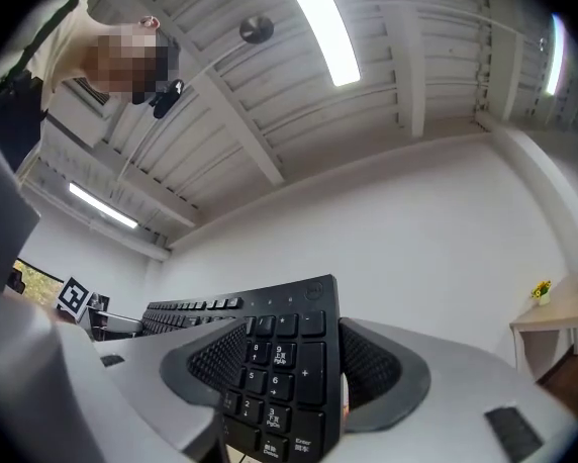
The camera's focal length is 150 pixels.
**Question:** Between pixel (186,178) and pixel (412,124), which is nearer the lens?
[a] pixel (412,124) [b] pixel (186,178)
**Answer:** [a] pixel (412,124)

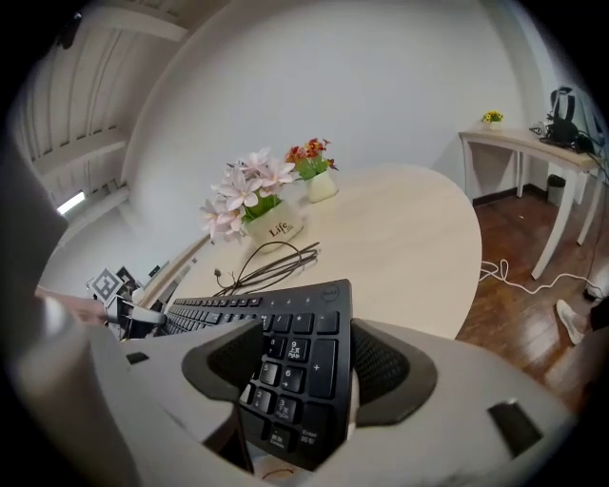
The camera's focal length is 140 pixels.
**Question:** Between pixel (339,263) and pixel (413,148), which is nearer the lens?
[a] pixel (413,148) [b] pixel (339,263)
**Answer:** [b] pixel (339,263)

